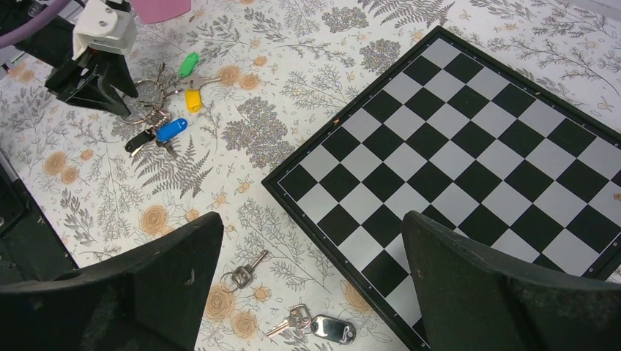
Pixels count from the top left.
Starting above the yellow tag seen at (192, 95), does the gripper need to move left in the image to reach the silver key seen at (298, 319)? no
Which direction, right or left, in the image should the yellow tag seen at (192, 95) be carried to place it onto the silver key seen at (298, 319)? right
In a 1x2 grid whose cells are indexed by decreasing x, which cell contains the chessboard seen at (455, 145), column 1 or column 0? column 0
